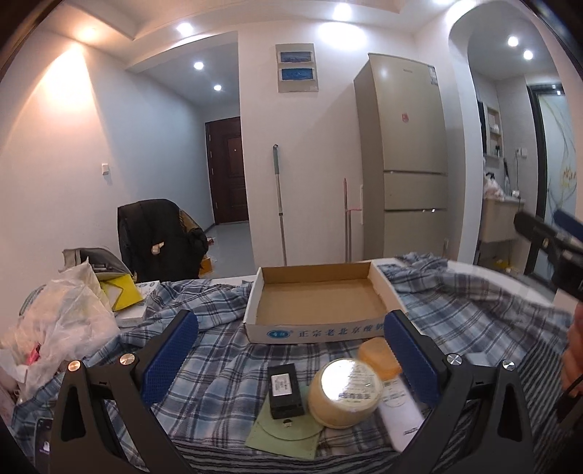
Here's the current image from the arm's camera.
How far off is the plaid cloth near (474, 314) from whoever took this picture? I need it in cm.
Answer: 29.3 centimetres
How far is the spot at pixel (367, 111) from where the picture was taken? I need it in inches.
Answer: 51.4 inches
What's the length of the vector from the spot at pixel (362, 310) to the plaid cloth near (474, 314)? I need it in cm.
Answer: 22.2 centimetres
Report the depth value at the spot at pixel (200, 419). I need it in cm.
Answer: 17.8 centimetres
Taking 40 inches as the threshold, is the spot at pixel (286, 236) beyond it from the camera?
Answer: yes
